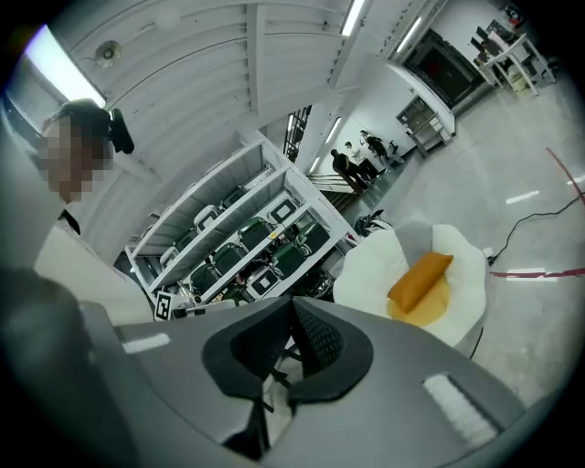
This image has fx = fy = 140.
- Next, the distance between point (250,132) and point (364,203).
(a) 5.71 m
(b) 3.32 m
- (b)
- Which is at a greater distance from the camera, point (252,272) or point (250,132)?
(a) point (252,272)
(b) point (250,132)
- (b)
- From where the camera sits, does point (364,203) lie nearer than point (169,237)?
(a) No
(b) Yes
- (a)
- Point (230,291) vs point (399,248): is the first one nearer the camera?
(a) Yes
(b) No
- (b)
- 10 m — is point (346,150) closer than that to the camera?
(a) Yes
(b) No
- (a)
